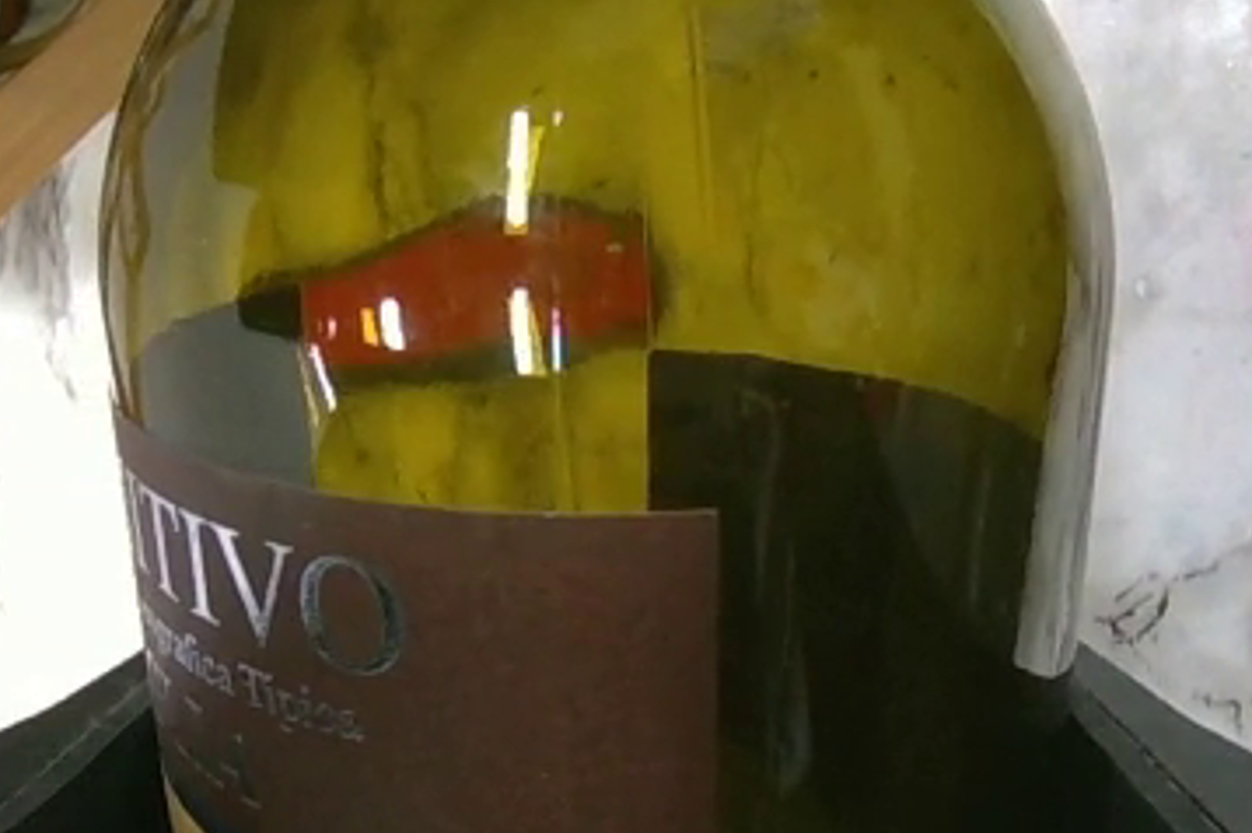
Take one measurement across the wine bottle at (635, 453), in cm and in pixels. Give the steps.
Actual span ≈ 6.6 cm
Endpoints: (120, 453), (1092, 453)
Span in pixels = 1092 - 120 = 972 px
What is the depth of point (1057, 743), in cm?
11.1
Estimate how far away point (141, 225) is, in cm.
8.8
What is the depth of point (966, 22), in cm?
8.5
